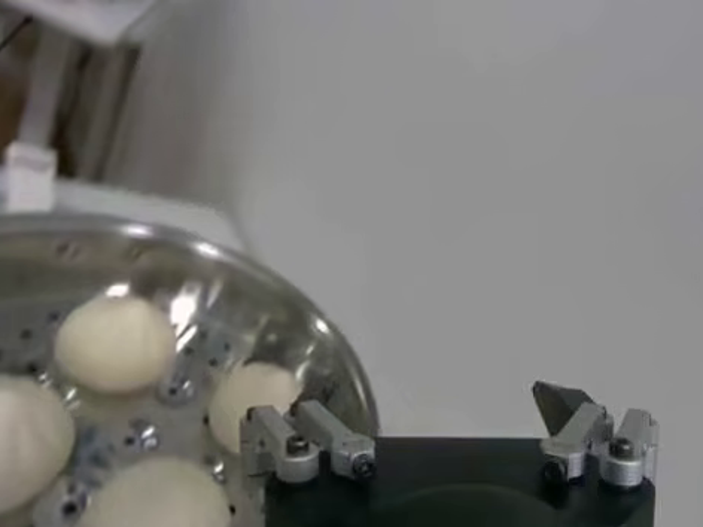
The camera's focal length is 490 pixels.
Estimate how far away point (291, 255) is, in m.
0.791
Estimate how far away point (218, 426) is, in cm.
35.1
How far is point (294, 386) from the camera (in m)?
0.372
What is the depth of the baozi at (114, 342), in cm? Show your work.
Real size ~ 6.7 cm
Edges: (114, 298), (114, 393)
Size in the image = 393 - 298 = 95 px
Distance = focal length * real size / size in the image = 490 * 6.7 / 95 = 34.6 cm
